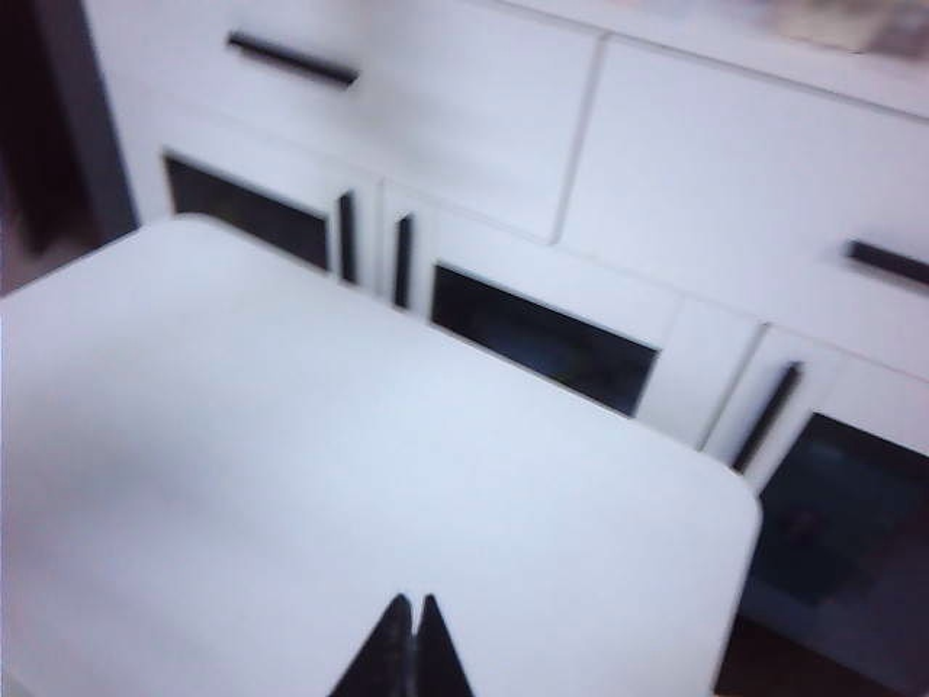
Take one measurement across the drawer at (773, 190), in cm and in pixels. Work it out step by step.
Actual size ≈ 18.3 cm
Endpoints: (741, 309), (801, 89)
Apparent size = √((801 - 741)² + (309 - 89)²) = 228 px
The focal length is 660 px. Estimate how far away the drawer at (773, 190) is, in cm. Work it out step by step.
Distance = focal length × actual size / apparent size = 660 × 18.3 / 228 = 53.0 cm
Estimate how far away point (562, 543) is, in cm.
52.2
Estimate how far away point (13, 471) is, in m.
0.52
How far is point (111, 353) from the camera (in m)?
0.62
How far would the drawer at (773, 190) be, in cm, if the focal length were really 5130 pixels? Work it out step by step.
Distance = focal length × actual size / apparent size = 5130 × 18.3 / 228 = 411.8 cm
